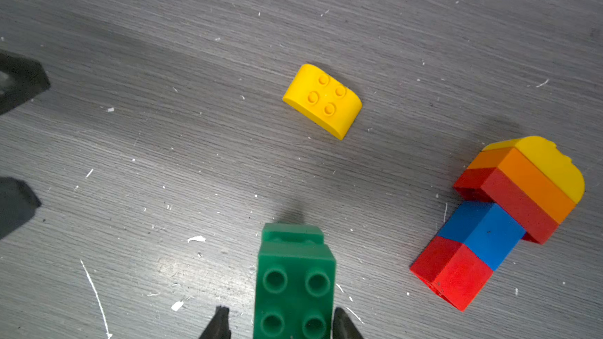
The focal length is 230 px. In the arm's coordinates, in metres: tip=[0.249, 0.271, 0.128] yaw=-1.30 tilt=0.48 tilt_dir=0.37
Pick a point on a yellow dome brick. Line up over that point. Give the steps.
Yellow dome brick: pixel (322, 99)
Spot straight below the gripper: (287, 318)
Error right in the image ~ 0.022 m
Error up in the image ~ 0.116 m
Image right, in the arm's axes = (cos(yaw), sin(yaw)) = (cos(-1.30), sin(-1.30)) = (0.267, -0.964)
Image up, in the arm's axes = (-sin(yaw), cos(yaw)) = (0.964, 0.267)
Move = error right * image right + error up * image up = 0.022 * (0.267, -0.964) + 0.116 * (0.964, 0.267) = (0.118, 0.010) m
Goal = tip + move = (0.249, 0.271) + (0.118, 0.010) = (0.367, 0.281) m
Distance to move = sqrt(0.118**2 + 0.010**2) = 0.118 m
Lined up before moving (within 0.02 m)? 0.118 >= 0.02, so no
